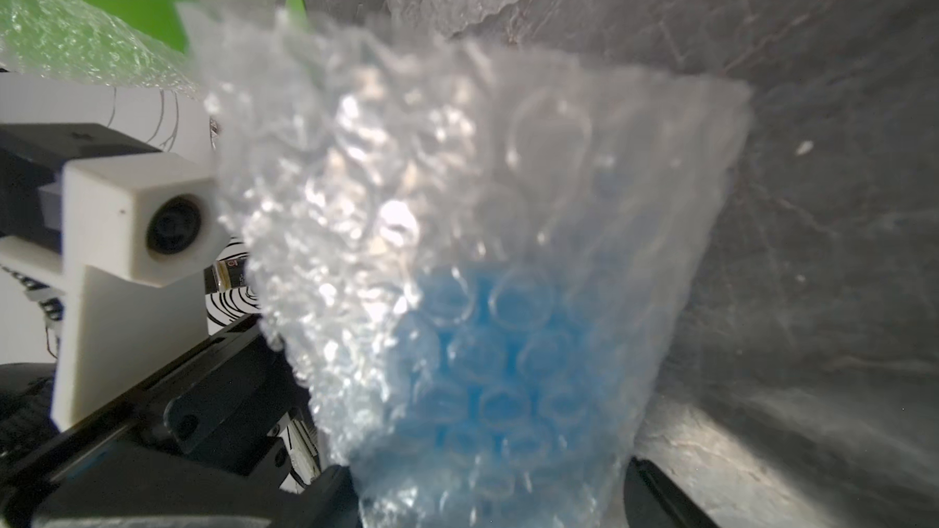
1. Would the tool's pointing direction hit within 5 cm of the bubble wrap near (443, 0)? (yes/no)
No
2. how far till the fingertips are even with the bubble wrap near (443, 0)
I'd say 5.0 in.
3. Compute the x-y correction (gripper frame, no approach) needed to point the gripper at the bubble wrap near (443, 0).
Move the gripper 0.9 in left and 4.8 in up.
